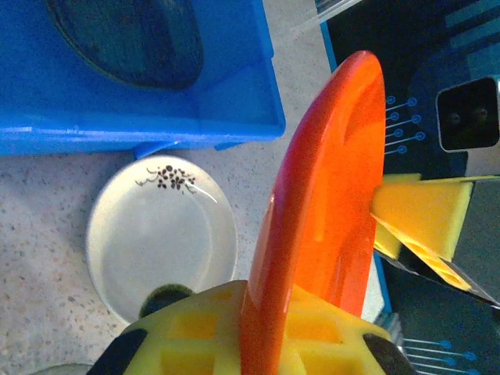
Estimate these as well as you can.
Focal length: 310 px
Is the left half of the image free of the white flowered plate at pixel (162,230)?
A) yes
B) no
B
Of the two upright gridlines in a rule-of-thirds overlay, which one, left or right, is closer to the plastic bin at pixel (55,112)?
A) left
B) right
A
